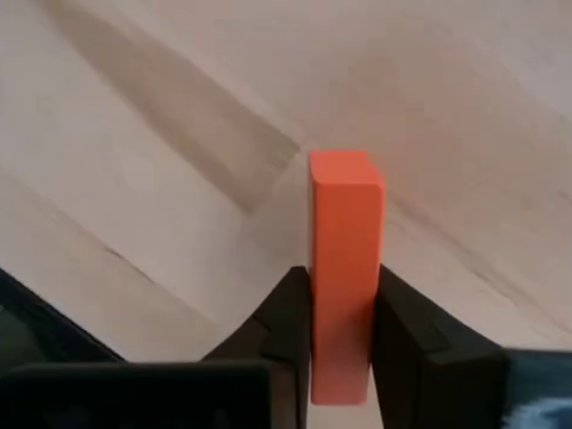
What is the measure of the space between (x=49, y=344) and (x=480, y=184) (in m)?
0.205

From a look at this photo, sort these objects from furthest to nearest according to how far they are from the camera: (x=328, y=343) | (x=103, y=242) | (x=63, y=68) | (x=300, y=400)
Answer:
(x=103, y=242), (x=63, y=68), (x=328, y=343), (x=300, y=400)

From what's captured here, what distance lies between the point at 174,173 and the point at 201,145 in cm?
1.6

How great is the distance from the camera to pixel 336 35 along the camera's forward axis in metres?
0.106

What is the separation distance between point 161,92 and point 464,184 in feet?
0.325

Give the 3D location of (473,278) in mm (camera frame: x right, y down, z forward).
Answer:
(60, 20, 120)

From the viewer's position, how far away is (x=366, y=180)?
3.12 inches

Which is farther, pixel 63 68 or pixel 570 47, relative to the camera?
pixel 63 68

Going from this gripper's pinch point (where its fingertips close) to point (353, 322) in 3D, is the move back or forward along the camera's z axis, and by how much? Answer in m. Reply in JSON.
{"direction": "back", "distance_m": 0.020}

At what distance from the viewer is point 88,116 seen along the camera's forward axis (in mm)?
139

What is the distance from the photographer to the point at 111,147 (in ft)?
0.463

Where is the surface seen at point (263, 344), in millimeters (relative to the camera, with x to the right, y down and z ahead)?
(-4, 21, 63)

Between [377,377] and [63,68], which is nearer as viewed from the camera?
[377,377]

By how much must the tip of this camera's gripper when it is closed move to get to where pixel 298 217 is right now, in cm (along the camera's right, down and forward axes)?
(-1.0, -1.8, 2.1)

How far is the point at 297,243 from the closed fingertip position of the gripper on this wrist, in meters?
0.029

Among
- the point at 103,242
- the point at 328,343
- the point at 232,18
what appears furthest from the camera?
the point at 103,242

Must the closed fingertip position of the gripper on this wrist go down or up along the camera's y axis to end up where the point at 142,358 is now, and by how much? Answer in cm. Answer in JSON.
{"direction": "down", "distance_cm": 4.7}

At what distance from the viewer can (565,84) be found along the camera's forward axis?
95mm

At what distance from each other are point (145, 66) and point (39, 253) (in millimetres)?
101

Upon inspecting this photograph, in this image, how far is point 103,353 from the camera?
0.184 metres

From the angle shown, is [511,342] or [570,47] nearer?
[570,47]

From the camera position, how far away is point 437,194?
11.4cm

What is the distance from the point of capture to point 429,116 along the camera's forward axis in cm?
10.7

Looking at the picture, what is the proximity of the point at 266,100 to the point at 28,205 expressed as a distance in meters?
0.115

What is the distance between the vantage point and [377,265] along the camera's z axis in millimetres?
84

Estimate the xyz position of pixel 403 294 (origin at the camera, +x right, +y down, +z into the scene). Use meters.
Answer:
(0.026, 0.018, 0.084)

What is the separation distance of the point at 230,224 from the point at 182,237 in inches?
0.84
